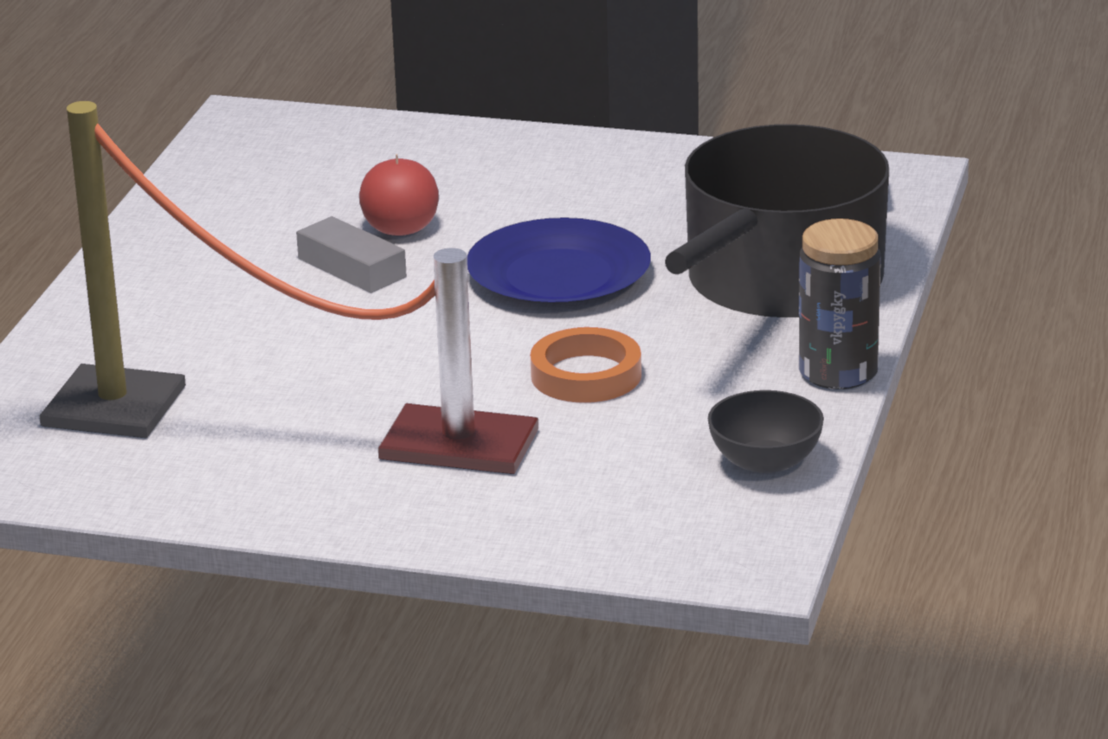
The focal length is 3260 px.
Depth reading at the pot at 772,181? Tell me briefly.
Roughly 330 cm from the viewpoint.

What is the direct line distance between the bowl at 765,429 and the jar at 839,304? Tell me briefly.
Just about 14 cm.

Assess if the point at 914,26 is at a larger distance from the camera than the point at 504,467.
Yes

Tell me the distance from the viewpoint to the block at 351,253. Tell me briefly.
323 cm, roughly.

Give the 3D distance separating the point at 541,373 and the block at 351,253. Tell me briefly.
Roughly 30 cm in a straight line.

